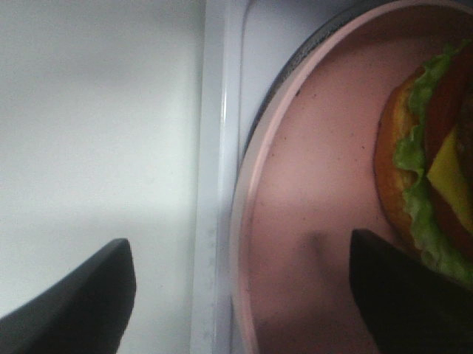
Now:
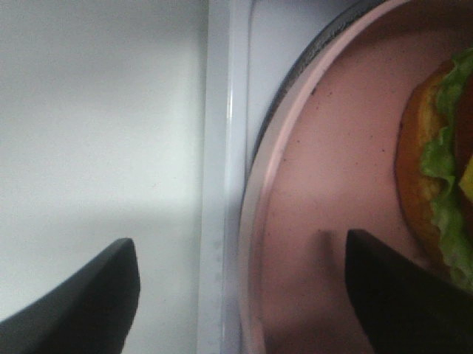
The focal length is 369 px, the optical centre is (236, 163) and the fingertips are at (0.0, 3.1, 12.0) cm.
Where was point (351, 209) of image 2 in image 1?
[334, 203]
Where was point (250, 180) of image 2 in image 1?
[241, 172]
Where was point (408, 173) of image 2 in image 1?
[384, 167]
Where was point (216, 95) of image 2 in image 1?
[212, 96]
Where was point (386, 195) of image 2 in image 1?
[366, 189]
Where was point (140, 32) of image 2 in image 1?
[139, 35]
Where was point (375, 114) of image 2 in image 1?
[355, 114]
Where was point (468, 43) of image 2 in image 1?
[441, 49]
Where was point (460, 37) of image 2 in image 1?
[434, 45]
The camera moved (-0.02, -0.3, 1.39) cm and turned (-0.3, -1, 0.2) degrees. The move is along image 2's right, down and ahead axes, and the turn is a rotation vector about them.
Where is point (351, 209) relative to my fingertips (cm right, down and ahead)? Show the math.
Match in image 1: (334, 203)
Lens distortion: small
With the camera's turn undone = (334, 203) rotated by (0.3, 1, -0.2) degrees = (341, 201)
Shift in x = 341 - 351 = -10 px
Pixels from centre = 341 - 236 = 105 px
Depth = (focal length · move right - pixels from centre · move ahead) / shift = (369 · (-0.02) - 105 · 1.39) / (-10) = (-7.38 - 145.95) / (-10) = -153.33 / (-10) = 15.3 cm
Right of the camera = (x - centre x) · depth / focal length = (351 - 236) · 15.3 / 369 = 4.8 cm
Down from the camera = (y - centre y) · depth / focal length = (209 - 163) · 15.3 / 369 = 1.9 cm
From the fingertips = (right, down, depth) - fingertips = (4.8, 1.9, 15.3) - (0.0, 3.1, 12.0) = (4.8, -1.2, 3.3) cm
Between the fingers? no
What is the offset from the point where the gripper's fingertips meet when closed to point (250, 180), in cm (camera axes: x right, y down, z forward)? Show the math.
Match in image 1: (241, 172)
Lens distortion: small, but the shift is too small to rely on once the turn is undone
Depth ≈ 11.9 cm
Right of the camera = (x - centre x) · depth / focal length = (250 - 236) · 11.9 / 369 = 0.5 cm
Down from the camera = (y - centre y) · depth / focal length = (180 - 163) · 11.9 / 369 = 0.5 cm
From the fingertips = (right, down, depth) - fingertips = (0.5, 0.5, 11.9) - (0.0, 3.1, 12.0) = (0.5, -2.6, -0.1) cm
Between the fingers? no
